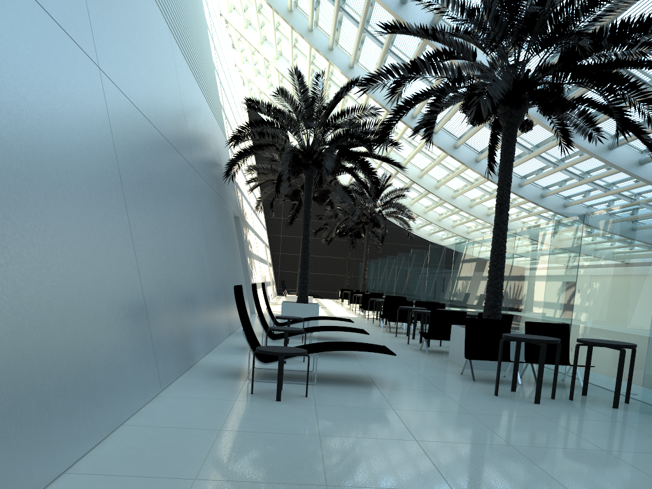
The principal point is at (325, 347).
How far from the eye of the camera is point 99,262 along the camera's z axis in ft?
15.1

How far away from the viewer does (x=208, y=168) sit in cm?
1258

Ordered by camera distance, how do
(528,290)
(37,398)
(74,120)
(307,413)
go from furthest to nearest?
(528,290) > (307,413) > (74,120) > (37,398)

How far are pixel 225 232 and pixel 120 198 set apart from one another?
862 centimetres

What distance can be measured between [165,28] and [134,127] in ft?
14.8

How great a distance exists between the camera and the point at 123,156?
19.1 feet

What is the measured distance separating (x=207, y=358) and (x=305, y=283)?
7.11 meters

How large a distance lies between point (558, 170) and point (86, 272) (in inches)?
681

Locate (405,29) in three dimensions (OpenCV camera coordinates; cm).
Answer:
(127, -511, 891)

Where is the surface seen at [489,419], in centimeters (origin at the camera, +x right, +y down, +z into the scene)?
(167, 73, 566)

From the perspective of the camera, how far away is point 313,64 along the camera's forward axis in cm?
2303

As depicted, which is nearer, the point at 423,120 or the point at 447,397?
the point at 447,397

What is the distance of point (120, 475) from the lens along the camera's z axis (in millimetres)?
3441

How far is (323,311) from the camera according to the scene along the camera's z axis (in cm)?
2320

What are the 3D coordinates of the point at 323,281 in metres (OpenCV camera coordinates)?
(-0.16, -4.76, 39.65)

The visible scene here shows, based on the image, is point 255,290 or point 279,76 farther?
point 279,76

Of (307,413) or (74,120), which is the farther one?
(307,413)

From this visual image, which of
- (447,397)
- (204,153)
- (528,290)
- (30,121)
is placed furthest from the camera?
(204,153)

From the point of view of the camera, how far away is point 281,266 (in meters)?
39.4

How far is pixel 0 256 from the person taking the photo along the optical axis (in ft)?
10.1

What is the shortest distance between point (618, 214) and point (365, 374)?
4342 mm

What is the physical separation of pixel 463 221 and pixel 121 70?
26806mm

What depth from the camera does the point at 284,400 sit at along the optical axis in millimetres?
5883
